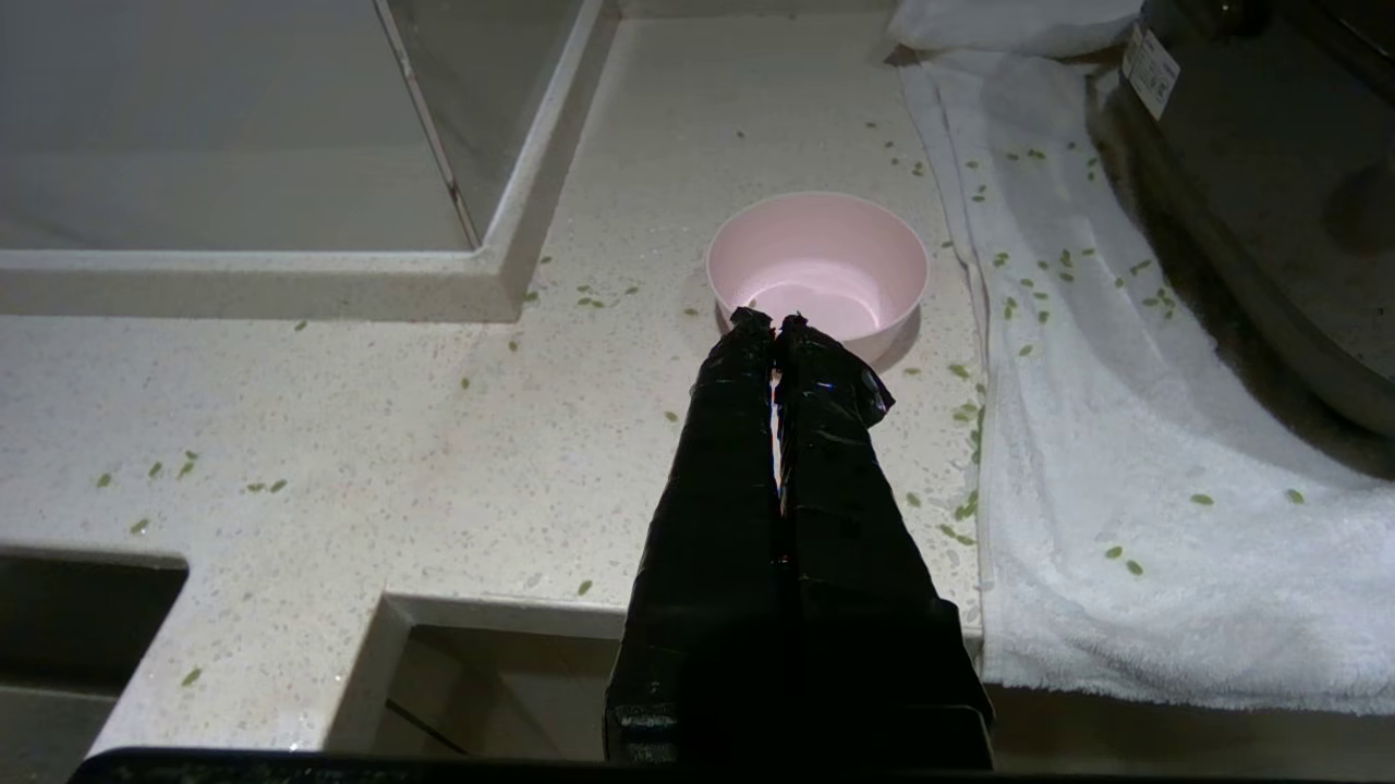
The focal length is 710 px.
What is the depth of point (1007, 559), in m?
0.298
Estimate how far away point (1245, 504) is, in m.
0.307
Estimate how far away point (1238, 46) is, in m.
0.311
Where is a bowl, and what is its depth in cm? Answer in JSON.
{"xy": [817, 255], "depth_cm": 39.1}
